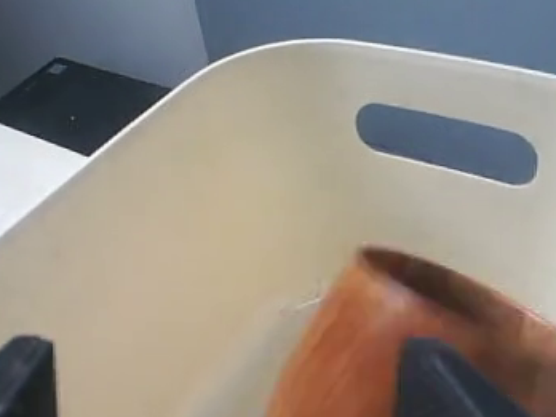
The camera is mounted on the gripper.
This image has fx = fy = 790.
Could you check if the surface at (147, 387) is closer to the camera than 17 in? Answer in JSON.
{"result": true}
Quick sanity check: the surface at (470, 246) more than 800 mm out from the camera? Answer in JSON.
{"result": false}
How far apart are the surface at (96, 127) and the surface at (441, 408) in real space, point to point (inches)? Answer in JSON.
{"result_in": 38.1}
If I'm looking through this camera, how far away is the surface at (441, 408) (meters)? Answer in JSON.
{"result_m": 0.100}
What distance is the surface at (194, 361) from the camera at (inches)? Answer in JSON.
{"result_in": 14.4}
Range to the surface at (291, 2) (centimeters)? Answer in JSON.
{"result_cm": 79.5}
